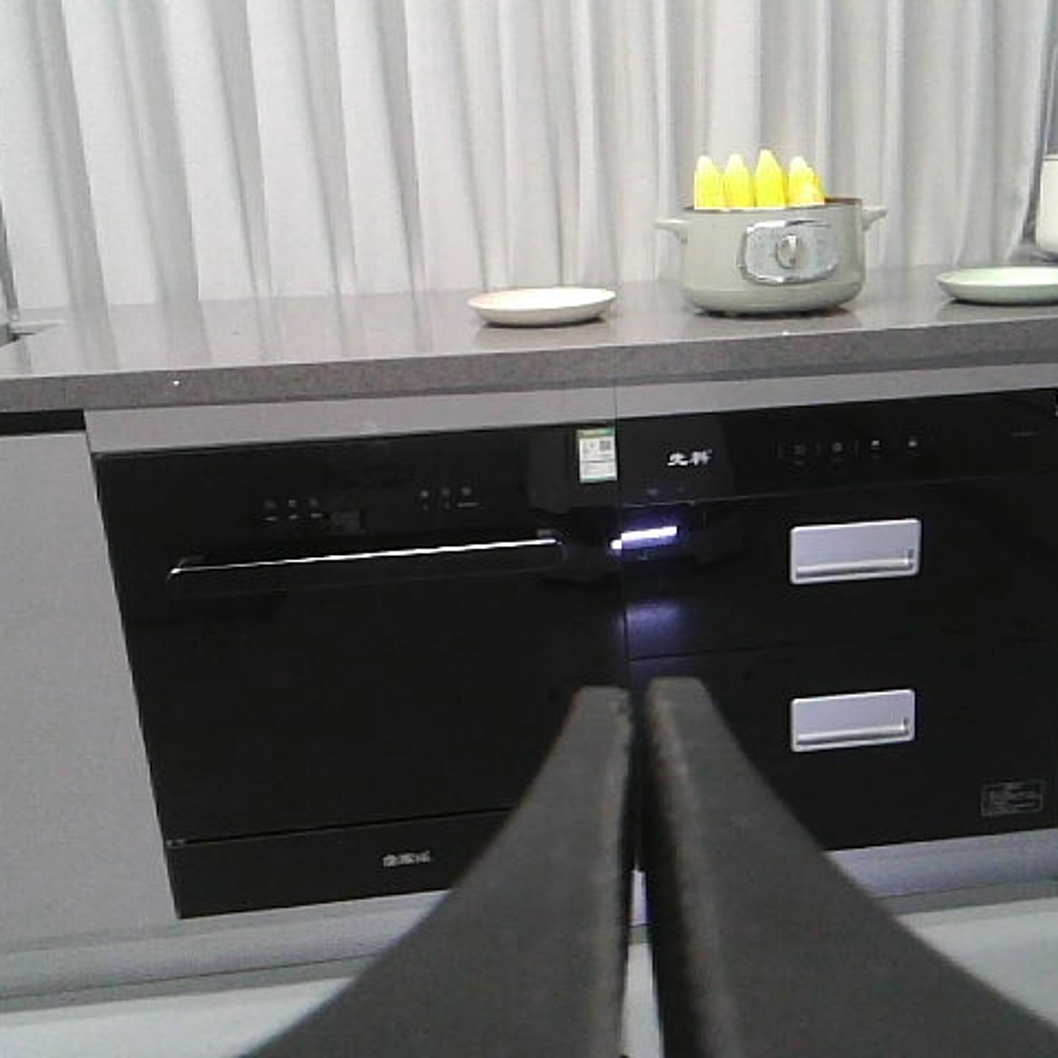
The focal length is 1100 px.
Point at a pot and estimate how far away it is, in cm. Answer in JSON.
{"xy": [754, 263], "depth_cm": 133.7}
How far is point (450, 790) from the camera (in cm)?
140.3
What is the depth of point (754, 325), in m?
1.34
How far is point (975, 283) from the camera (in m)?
1.47
